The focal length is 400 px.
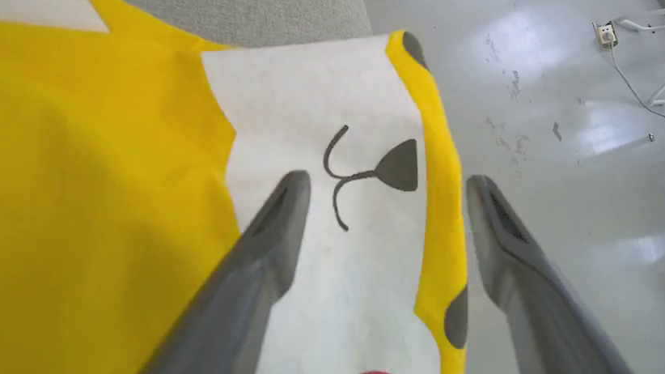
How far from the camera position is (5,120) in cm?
12.3

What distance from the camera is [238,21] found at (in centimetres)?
21.4

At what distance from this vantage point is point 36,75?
0.440ft

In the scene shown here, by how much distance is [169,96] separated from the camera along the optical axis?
15.9 centimetres

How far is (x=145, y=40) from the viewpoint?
161mm

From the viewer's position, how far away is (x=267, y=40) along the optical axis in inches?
8.77

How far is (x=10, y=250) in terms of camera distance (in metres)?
0.121

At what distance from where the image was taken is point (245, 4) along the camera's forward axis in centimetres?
22.0

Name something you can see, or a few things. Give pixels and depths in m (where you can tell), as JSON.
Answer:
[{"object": "T-shirt", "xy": [17, 197], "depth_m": 0.122}, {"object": "floor", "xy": [567, 100]}]
